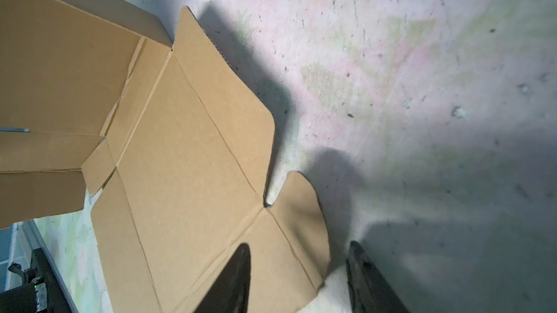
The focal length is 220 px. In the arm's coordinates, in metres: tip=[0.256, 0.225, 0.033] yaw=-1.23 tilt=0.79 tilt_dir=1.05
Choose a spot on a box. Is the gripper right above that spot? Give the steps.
Box: pixel (188, 162)
Going straight down, the gripper lands at: (312, 240)
Error right in the image ≈ -0.103 m
Error up in the image ≈ 0.035 m
Image right, in the arm's axes = (cos(yaw), sin(yaw)) = (cos(-1.23), sin(-1.23)) = (0.334, -0.942)
Image up, in the arm's axes = (-sin(yaw), cos(yaw)) = (0.942, 0.334)
Move = error right × image right + error up × image up = -0.103 × (0.334, -0.942) + 0.035 × (0.942, 0.334) = (-0.001, 0.109) m
New position = tip + move = (0.256, 0.225) + (-0.001, 0.109) = (0.255, 0.334) m
Length of the move = √((-0.001)² + 0.109²) = 0.109 m
Lined up (within 0.02 m)? 0.109 ≥ 0.02, so no
